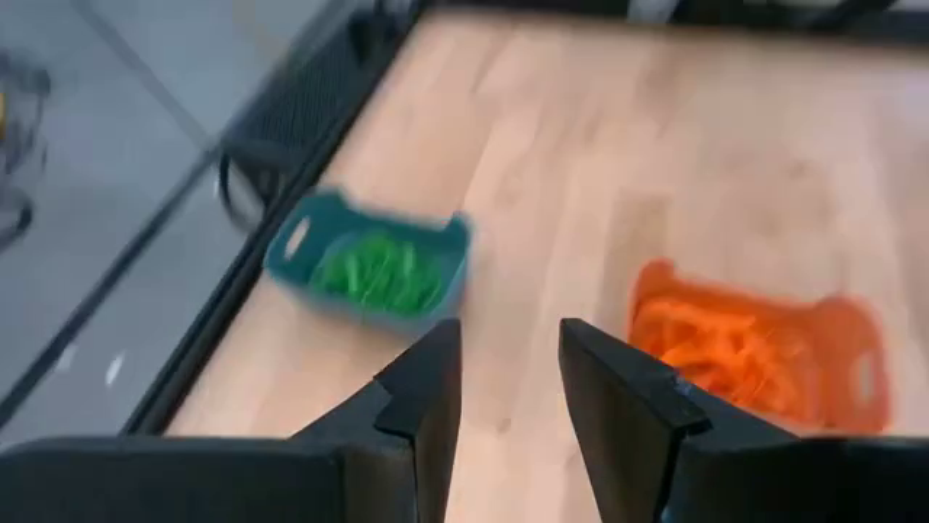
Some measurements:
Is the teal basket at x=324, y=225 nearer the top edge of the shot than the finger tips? Yes.
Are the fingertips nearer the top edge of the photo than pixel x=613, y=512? Yes.
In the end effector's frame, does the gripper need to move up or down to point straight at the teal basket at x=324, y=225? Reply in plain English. Shift down.
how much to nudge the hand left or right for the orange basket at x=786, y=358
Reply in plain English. Close to 21cm to the right.
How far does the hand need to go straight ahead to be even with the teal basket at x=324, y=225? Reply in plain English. Looks like 31cm.
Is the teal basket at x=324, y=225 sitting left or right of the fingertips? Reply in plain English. left
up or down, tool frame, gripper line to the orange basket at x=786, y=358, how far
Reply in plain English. I'd say 11cm down.
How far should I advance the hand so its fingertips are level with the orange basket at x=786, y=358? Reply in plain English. Roughly 18cm ahead of the tips.
